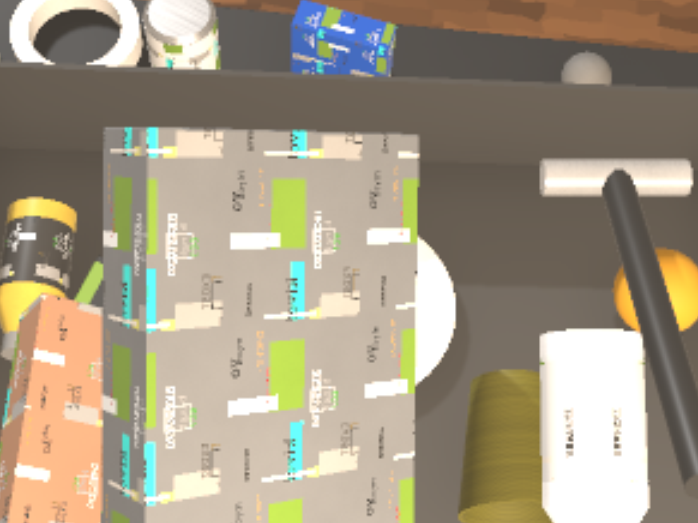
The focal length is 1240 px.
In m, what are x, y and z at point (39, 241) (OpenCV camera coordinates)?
(-0.225, -0.016, 0.926)

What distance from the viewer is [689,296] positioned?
91.3 centimetres

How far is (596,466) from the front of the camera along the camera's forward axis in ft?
2.543

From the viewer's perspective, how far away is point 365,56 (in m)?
1.007

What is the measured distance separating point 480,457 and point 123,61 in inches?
17.44

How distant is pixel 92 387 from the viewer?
0.797 meters

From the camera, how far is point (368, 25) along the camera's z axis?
1001 mm

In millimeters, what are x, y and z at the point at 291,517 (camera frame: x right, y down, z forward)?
(-34, 152, 754)

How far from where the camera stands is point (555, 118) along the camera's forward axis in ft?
3.155

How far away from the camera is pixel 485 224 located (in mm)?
1002

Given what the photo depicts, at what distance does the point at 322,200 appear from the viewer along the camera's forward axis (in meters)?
0.750

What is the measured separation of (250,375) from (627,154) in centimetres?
42.8

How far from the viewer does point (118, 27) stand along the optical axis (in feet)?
3.520

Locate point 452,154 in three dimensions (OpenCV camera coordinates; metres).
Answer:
(0.085, -0.088, 1.014)
